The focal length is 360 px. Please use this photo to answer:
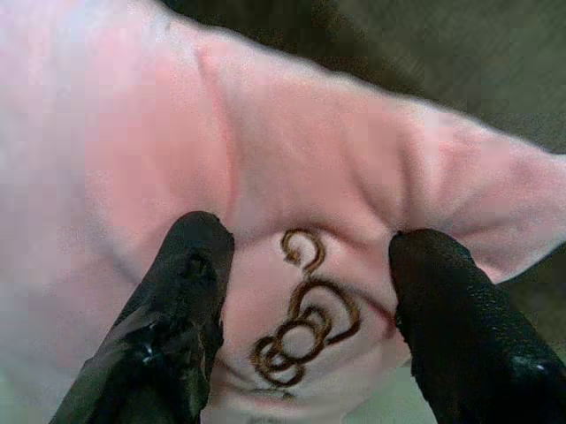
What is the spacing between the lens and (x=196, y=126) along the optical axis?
98 mm

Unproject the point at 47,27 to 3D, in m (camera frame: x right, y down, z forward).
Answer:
(-0.069, -0.053, 0.104)

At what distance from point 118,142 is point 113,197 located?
1.5 centimetres

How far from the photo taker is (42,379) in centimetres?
12.4

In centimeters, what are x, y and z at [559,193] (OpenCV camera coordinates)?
(6.7, -0.4, 8.7)

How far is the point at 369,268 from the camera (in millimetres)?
94

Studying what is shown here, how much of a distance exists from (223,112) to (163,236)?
0.125 feet

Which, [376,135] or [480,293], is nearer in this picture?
[480,293]

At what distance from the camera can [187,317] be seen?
6.4 cm

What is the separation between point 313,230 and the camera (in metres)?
0.096

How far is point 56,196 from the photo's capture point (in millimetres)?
104

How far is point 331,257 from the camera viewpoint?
9.5 cm

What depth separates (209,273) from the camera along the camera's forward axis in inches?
3.20

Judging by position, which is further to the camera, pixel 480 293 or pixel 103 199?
pixel 103 199

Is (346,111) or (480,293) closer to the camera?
(480,293)

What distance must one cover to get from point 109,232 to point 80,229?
0.40 inches

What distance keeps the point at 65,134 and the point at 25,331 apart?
0.068 m

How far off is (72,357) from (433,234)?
0.118 m

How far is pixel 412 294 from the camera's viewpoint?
0.087 m

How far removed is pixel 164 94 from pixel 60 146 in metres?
0.034

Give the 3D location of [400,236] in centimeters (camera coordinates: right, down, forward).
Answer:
(3.1, 0.7, 9.6)
